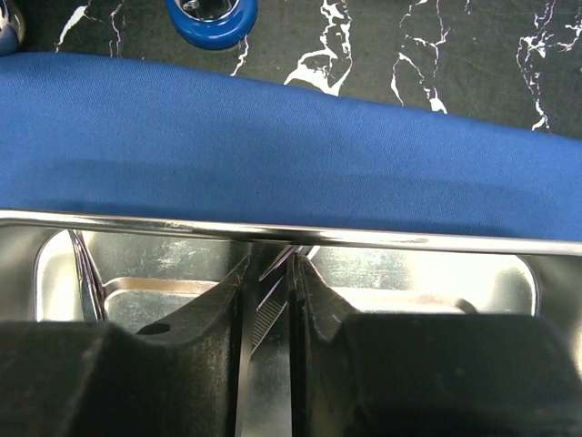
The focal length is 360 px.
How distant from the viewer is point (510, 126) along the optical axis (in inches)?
6.00

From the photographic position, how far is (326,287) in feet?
0.344

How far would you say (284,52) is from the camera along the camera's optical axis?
154mm

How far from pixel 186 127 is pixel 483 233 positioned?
5.30 inches

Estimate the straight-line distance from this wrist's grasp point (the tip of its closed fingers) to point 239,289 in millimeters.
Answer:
48

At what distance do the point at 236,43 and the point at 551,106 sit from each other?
143 millimetres

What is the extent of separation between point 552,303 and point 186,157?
17.2cm

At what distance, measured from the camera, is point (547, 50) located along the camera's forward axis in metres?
0.157

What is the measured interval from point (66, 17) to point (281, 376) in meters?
0.181

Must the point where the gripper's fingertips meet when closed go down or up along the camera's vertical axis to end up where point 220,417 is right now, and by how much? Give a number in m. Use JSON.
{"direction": "down", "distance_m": 0.022}

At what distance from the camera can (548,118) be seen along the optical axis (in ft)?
0.523

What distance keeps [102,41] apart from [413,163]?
0.467 ft

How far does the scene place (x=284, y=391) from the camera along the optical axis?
0.529 feet

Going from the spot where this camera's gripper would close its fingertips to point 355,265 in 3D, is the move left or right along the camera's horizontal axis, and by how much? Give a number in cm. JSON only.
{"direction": "right", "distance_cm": 3.6}

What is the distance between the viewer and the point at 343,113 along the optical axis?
14.8 cm

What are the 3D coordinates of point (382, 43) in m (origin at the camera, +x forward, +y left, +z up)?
(0.155, -0.040, 0.078)

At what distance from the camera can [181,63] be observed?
0.153 m

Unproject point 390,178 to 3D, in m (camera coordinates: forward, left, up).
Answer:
(0.152, -0.042, 0.018)

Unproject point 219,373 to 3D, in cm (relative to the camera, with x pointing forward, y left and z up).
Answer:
(6.6, 1.3, -2.8)

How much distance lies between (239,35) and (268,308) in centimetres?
11.7

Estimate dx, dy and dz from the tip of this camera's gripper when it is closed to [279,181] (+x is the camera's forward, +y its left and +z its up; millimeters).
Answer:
(1, -3, 34)

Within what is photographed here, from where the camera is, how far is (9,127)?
0.466 ft
